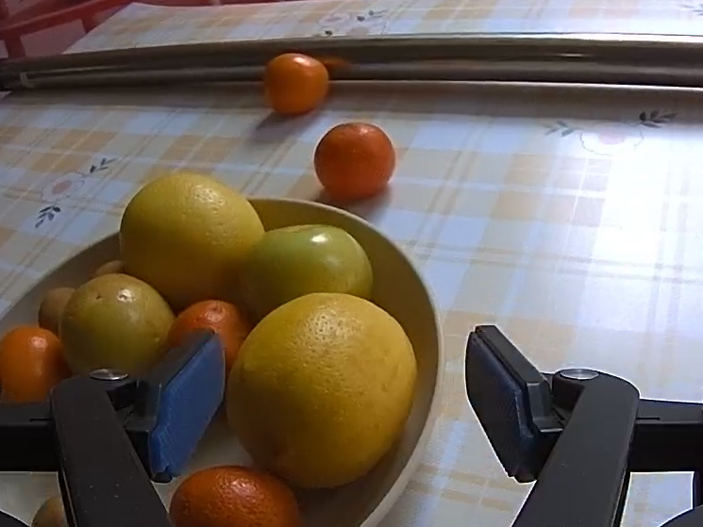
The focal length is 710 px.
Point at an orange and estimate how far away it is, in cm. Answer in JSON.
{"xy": [354, 157], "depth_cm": 32.3}
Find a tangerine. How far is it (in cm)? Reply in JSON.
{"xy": [295, 81], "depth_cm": 40.4}
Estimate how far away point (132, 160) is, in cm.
42.4
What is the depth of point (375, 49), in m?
0.412
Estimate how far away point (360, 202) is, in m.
0.335
